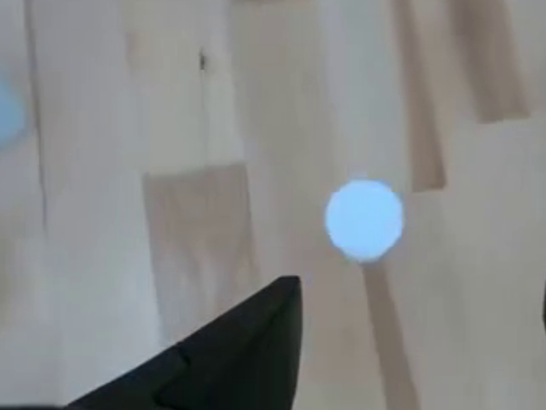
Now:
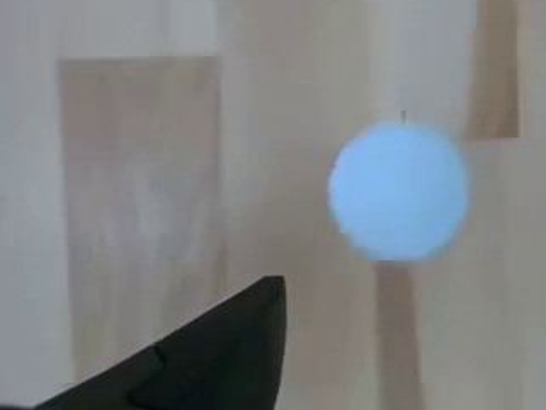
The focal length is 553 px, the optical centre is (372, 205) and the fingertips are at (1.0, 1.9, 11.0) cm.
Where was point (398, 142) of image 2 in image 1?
[364, 187]
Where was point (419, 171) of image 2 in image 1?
[375, 204]
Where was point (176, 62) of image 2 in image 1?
[217, 169]
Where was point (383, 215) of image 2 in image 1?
[358, 231]
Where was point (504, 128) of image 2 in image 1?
[436, 181]
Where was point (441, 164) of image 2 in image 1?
[392, 201]
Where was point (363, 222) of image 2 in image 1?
[347, 237]
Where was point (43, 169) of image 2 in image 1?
[136, 252]
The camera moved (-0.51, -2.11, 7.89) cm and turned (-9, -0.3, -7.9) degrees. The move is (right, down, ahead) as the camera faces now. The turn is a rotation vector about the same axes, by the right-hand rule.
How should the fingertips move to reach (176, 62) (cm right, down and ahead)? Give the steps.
In image 1: (217, 169)
Lens distortion: small
With the camera's turn undone = (217, 169) rotated by (9, 0.3, 7.9) degrees = (229, 59)
Shift in x = 229 − 176 = 53 px
Pixels from centre = 229 − 372 = -143 px
Depth = (focal length × move right − pixels from centre × move ahead) ÷ shift = (553 × (-0.51) − (-143) × 7.89) ÷ 53 = (-282.03 − (-1128.27)) ÷ 53 = 846.24 ÷ 53 = 16.0 cm
Right of the camera = (x − centre x) × depth ÷ focal length = (176 − 372) × 16.0 ÷ 553 = -5.7 cm
Down from the camera = (y − centre y) × depth ÷ focal length = (62 − 205) × 16.0 ÷ 553 = -4.1 cm
From the fingertips = (right, down, depth) − fingertips = (-5.7, -4.1, 16.0) − (1.0, 1.9, 11.0) = (-6.7, -6.0, 5.0) cm
Is that point where the fingertips would close? no
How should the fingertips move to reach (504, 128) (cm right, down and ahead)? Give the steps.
In image 1: (436, 181)
Lens distortion: small
With the camera's turn undone = (436, 181) rotated by (9, 0.3, 7.9) degrees = (449, 102)
Shift in x = 449 − 504 = -55 px
Pixels from centre = 449 − 372 = 77 px
Depth = (focal length × move right − pixels from centre × move ahead) ÷ shift = (553 × (-0.51) − 77 × 7.89) ÷ (-55) = (-282.03 − 607.53) ÷ (-55) = -889.56 ÷ (-55) = 16.2 cm
Right of the camera = (x − centre x) × depth ÷ focal length = (504 − 372) × 16.2 ÷ 553 = 3.9 cm
Down from the camera = (y − centre y) × depth ÷ focal length = (128 − 205) × 16.2 ÷ 553 = -2.3 cm
From the fingertips = (right, down, depth) − fingertips = (3.9, -2.3, 16.2) − (1.0, 1.9, 11.0) = (2.9, -4.2, 5.2) cm
Is that point where the fingertips would close? no
